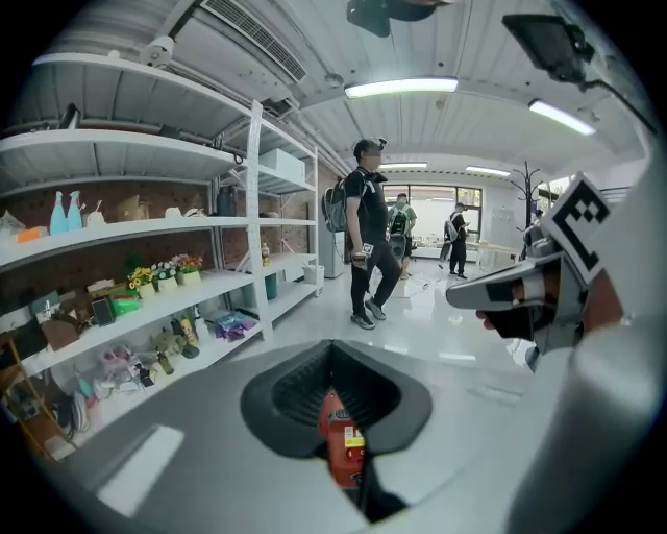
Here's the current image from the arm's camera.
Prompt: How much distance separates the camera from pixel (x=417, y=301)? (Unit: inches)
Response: Roughly 77 in.

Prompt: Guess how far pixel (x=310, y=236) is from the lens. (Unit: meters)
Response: Roughly 2.96 m.

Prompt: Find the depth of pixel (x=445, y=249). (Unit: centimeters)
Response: Roughly 306 cm.

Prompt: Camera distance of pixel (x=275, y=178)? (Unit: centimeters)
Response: Roughly 132 cm.

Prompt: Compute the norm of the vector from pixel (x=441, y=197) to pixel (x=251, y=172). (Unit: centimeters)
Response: Roughly 557 cm.

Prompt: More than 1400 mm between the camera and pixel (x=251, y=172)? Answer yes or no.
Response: No.

